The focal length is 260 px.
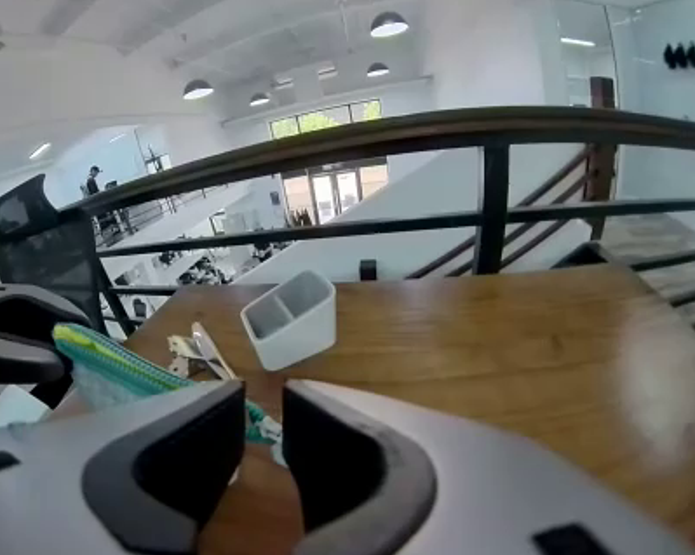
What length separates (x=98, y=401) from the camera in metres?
0.13

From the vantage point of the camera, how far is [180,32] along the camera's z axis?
2641 mm

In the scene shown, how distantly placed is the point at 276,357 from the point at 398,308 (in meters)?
0.21

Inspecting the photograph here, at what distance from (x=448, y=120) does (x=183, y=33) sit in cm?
525.9

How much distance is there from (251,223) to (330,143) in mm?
6955

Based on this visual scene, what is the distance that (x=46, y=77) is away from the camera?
139.2cm

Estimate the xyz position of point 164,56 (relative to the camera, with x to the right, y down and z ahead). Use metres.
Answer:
(-3.172, -4.277, 3.077)

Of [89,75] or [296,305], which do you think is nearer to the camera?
[296,305]

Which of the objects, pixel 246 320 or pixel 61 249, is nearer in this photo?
pixel 246 320

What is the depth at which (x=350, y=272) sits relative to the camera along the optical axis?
95.17 inches

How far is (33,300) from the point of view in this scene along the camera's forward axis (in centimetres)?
11.4

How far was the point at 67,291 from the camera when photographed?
1.687 ft

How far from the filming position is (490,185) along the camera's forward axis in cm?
55.3

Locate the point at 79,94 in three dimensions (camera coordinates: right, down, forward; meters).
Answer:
(-4.014, -2.927, 2.047)

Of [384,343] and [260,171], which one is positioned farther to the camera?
[260,171]

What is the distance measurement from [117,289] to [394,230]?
1098 millimetres

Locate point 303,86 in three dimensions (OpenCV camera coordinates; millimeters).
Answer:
(-754, -4434, 5118)

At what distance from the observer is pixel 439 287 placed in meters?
0.48

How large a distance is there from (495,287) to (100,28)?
17.341 ft

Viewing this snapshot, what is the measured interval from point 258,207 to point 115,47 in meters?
5.20

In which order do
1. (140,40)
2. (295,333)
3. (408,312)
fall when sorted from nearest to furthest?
(295,333) → (408,312) → (140,40)

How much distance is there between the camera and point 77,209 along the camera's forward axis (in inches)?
18.56

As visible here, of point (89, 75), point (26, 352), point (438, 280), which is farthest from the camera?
point (89, 75)
